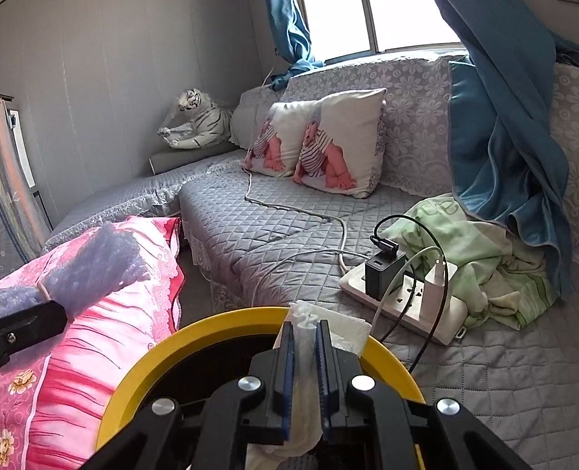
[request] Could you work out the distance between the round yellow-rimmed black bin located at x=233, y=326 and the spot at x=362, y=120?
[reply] 30.5 inches
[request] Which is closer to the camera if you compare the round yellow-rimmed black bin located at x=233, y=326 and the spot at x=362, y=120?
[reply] The round yellow-rimmed black bin located at x=233, y=326
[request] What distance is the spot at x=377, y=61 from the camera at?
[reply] 36.1 inches
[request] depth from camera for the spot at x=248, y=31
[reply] 84.1 inches
